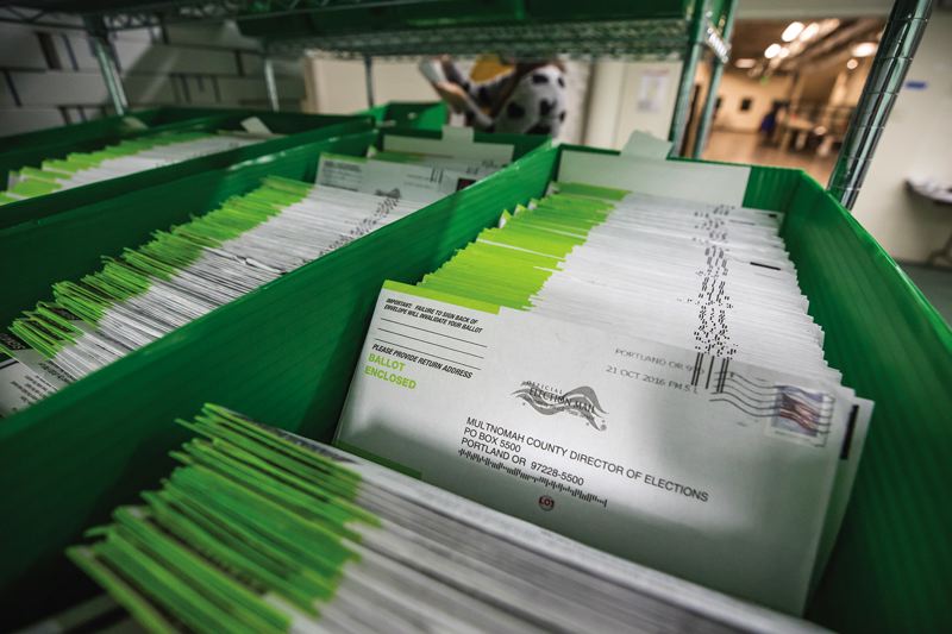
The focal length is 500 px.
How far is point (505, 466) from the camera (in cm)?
62.9
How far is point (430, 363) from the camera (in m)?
0.670
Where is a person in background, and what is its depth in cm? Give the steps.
Position in the image: (509, 98)
Opposite edges: (437, 92), (564, 101)
Size in the image = √((564 - 437)² + (101 - 92)²) = 127 px
Actual size ≈ 48.0 cm
Distance from the camera = focal length × actual size / size in the image = 500 × 48.0 / 127 = 189.0 cm
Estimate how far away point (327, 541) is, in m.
0.520
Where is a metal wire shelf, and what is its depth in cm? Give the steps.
Position in the image: (507, 41)
Opposite edges: (268, 44), (686, 37)
Size in the image = √((686 - 268)² + (44 - 37)²) = 418 px
Actual size ≈ 108.8 cm
Distance from the camera = focal length × actual size / size in the image = 500 × 108.8 / 418 = 130.1 cm
